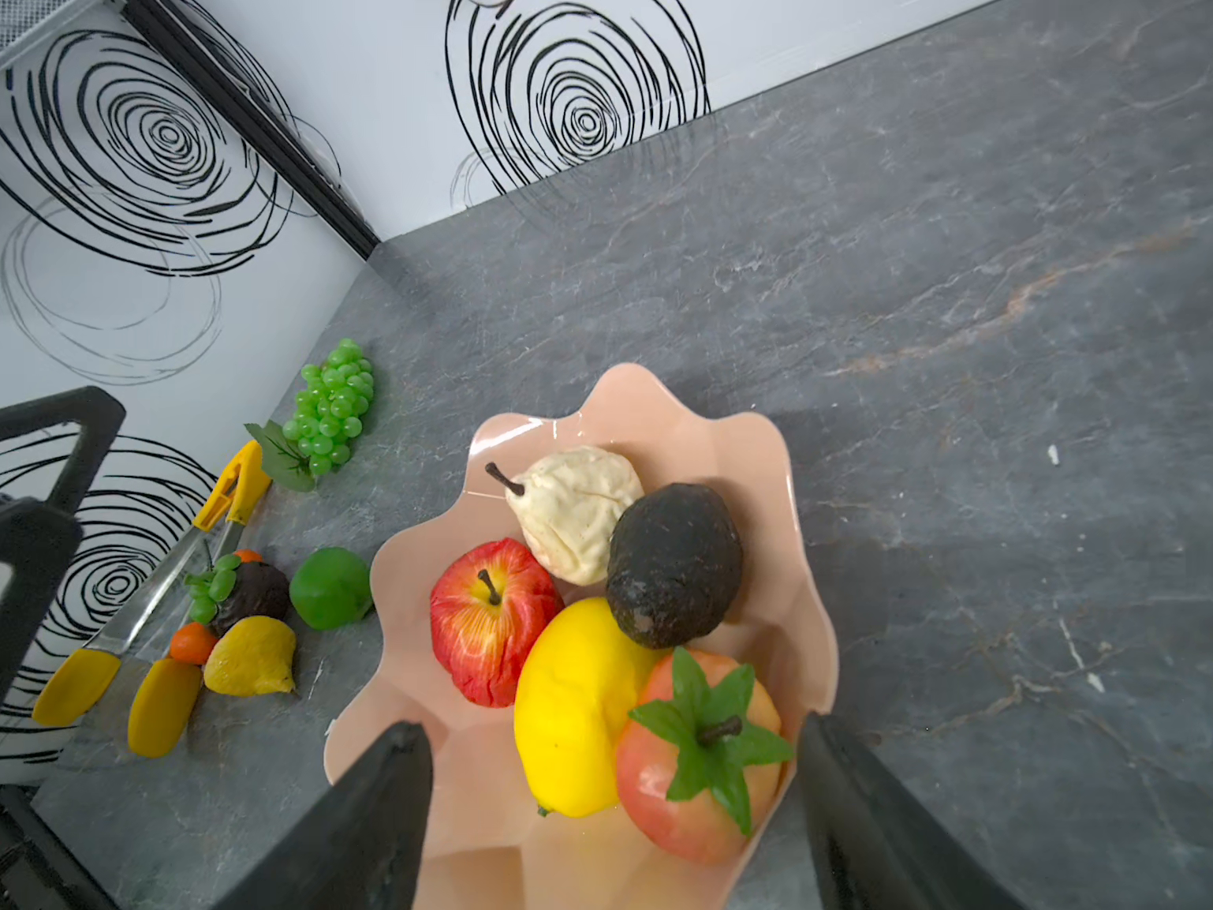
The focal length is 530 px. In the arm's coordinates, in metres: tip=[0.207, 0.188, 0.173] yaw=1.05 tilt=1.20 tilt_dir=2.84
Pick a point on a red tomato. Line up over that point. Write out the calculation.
Red tomato: pixel (699, 758)
Going straight down, the gripper lands at: (746, 797)
Offset right in the picture: about -0.011 m
Offset up in the picture: about 0.009 m
Picture right, in the arm's axes = (cos(yaw), sin(yaw)) = (cos(1.05), sin(1.05)) = (0.498, 0.867)
Picture up, in the arm's axes = (-sin(yaw), cos(yaw)) = (-0.867, 0.498)
Move = offset right * picture right + offset up * picture up = -0.011 * (0.498, 0.867) + 0.009 * (-0.867, 0.498) = (-0.013, -0.005) m
Goal = tip + move = (0.207, 0.188) + (-0.013, -0.005) = (0.194, 0.183) m
Length of the move = sqrt((-0.013)^2 + (-0.005)^2) = 0.014 m
Lined up to begin with (within 0.02 m)? 0.014 < 0.02, so yes
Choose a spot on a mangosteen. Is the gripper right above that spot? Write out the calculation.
Mangosteen: pixel (253, 589)
Going straight down, the gripper lands at: (746, 797)
Offset right in the picture: about -0.384 m
Offset up in the picture: about 0.155 m
Picture right, in the arm's axes = (cos(yaw), sin(yaw)) = (cos(1.05), sin(1.05)) = (0.498, 0.867)
Picture up, in the arm's axes = (-sin(yaw), cos(yaw)) = (-0.867, 0.498)
Move = offset right * picture right + offset up * picture up = -0.384 * (0.498, 0.867) + 0.155 * (-0.867, 0.498) = (-0.326, -0.256) m
Goal = tip + move = (0.207, 0.188) + (-0.326, -0.256) = (-0.119, -0.068) m
Length of the move = sqrt((-0.326)^2 + (-0.256)^2) = 0.415 m
Lined up (within 0.02 m)? 0.415 >= 0.02, so no
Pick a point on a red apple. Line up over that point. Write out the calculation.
Red apple: pixel (490, 619)
Going straight down, the gripper lands at: (746, 797)
Offset right in the picture: about -0.110 m
Offset up in the picture: about 0.072 m
Picture right, in the arm's axes = (cos(yaw), sin(yaw)) = (cos(1.05), sin(1.05)) = (0.498, 0.867)
Picture up, in the arm's axes = (-sin(yaw), cos(yaw)) = (-0.867, 0.498)
Move = offset right * picture right + offset up * picture up = -0.110 * (0.498, 0.867) + 0.072 * (-0.867, 0.498) = (-0.117, -0.060) m
Goal = tip + move = (0.207, 0.188) + (-0.117, -0.060) = (0.090, 0.128) m
Length of the move = sqrt((-0.117)^2 + (-0.060)^2) = 0.131 m
Lined up to begin with (within 0.02 m)? 0.131 >= 0.02, so no
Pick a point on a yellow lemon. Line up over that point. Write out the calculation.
Yellow lemon: pixel (576, 708)
Going straight down, the gripper lands at: (746, 797)
Offset right in the picture: about -0.071 m
Offset up in the picture: about 0.034 m
Picture right, in the arm's axes = (cos(yaw), sin(yaw)) = (cos(1.05), sin(1.05)) = (0.498, 0.867)
Picture up, in the arm's axes = (-sin(yaw), cos(yaw)) = (-0.867, 0.498)
Move = offset right * picture right + offset up * picture up = -0.071 * (0.498, 0.867) + 0.034 * (-0.867, 0.498) = (-0.065, -0.045) m
Goal = tip + move = (0.207, 0.188) + (-0.065, -0.045) = (0.142, 0.143) m
Length of the move = sqrt((-0.065)^2 + (-0.045)^2) = 0.079 m
Lined up to begin with (within 0.02 m)? 0.079 >= 0.02, so no
